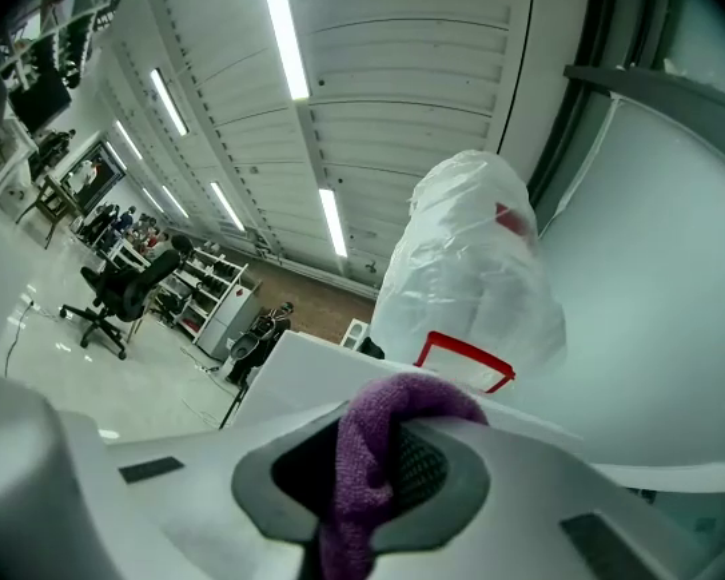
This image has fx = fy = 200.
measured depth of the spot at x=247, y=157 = 2.57 m
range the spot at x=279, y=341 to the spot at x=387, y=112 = 2.14 m
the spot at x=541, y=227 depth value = 1.08 m
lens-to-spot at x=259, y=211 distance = 3.68 m
